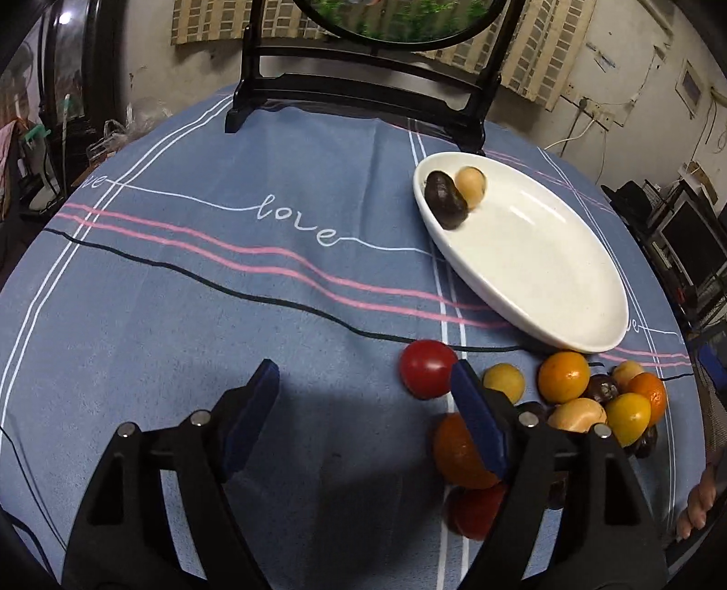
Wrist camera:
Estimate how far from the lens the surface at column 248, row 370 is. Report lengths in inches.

approx. 5.1 in

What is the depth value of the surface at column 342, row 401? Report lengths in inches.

approx. 5.2 in

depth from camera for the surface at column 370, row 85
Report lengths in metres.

approx. 0.315 m

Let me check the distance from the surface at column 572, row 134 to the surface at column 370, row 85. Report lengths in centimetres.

approx. 106.1 cm

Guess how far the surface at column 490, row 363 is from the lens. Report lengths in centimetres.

approx. 16.5 cm

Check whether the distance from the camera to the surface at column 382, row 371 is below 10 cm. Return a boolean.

false

